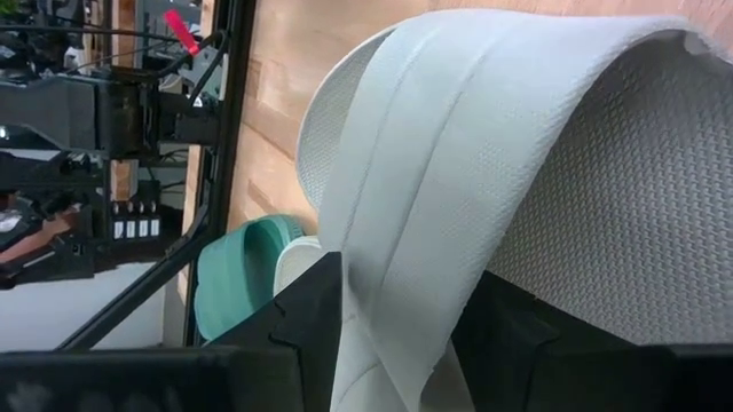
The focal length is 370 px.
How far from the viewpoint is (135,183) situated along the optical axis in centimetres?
135.6

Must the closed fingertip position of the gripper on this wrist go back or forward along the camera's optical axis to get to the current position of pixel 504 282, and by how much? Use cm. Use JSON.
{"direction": "back", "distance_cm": 2.4}

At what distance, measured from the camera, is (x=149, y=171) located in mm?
1414

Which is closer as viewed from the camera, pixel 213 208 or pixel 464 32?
pixel 464 32

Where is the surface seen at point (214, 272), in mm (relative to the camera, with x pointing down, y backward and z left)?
(64, -340, 137)

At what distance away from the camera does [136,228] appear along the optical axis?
1.512 metres

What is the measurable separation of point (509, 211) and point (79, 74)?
0.410m

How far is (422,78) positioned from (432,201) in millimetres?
32

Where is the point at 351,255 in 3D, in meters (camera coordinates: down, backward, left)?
(0.016, -0.112, 0.004)

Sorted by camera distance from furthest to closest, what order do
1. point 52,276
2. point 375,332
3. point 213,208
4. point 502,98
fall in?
point 52,276 → point 213,208 → point 375,332 → point 502,98

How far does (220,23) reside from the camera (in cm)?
41.9

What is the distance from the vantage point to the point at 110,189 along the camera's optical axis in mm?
1393

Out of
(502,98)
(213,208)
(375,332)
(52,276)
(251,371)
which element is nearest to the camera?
(251,371)

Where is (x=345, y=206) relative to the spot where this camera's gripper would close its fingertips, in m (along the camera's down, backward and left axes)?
(-0.018, -0.006, 0.016)

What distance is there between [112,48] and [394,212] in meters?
1.484

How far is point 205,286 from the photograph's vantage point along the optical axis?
34.8 centimetres

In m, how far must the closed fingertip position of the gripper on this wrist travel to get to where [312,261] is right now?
0.084

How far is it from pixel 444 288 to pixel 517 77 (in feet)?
0.155

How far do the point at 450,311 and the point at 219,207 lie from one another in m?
0.427

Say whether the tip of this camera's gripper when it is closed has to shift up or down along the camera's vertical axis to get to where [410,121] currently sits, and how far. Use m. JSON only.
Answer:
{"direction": "up", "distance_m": 0.039}

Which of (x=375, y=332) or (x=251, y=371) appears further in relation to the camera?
(x=375, y=332)

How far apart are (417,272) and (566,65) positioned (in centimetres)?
5.4

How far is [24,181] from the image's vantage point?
145.7 cm

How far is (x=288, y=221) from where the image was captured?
1.040ft

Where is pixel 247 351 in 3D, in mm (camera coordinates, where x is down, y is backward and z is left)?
(15, -37, 12)

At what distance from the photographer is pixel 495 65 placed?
7.9 cm

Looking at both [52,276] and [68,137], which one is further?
[52,276]
